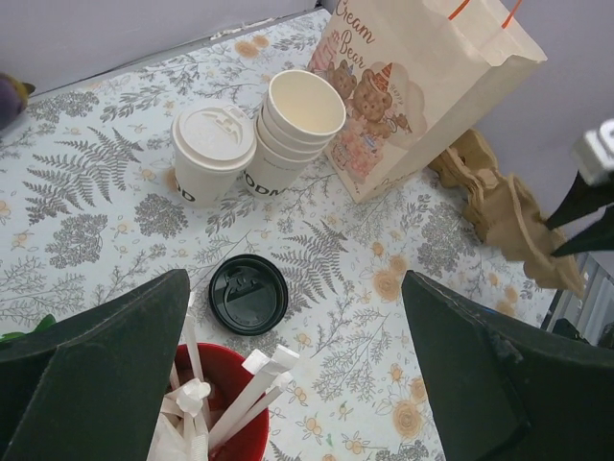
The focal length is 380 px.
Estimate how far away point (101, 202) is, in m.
0.43
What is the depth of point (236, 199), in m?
0.50
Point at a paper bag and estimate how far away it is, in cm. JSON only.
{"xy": [418, 69], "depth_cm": 40.7}
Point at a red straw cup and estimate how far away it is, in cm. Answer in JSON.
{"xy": [228, 378], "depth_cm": 31.9}
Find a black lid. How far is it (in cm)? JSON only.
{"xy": [247, 288], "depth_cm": 43.5}
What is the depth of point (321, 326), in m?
0.47
